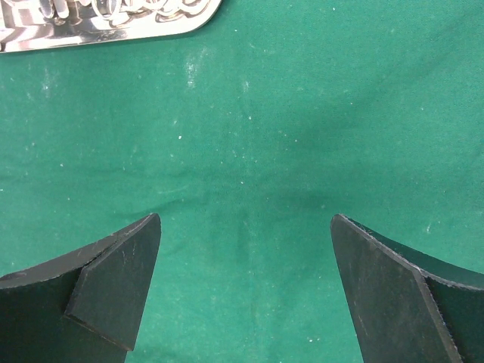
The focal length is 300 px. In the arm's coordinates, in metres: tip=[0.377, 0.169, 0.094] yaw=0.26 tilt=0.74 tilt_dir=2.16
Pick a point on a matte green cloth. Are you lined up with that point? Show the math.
Matte green cloth: at (261, 124)
Going straight down, the gripper lands at: (276, 191)
Gap right in the picture ≈ -0.011 m
Gap up in the picture ≈ 0.049 m
Picture right, in the arm's axes = (cos(yaw), sin(yaw)) = (cos(0.26), sin(0.26)) = (0.966, 0.257)
Picture up, in the arm's axes = (-sin(yaw), cos(yaw)) = (-0.257, 0.966)
Move = gap right * picture right + gap up * picture up = -0.011 * (0.966, 0.257) + 0.049 * (-0.257, 0.966) = (-0.023, 0.045) m
Goal = tip + move = (0.377, 0.169) + (-0.023, 0.045) = (0.354, 0.214) m
Distance to move = sqrt((-0.023)^2 + 0.045^2) = 0.051 m
Lined up (within 0.02 m)? 0.051 >= 0.02, so no
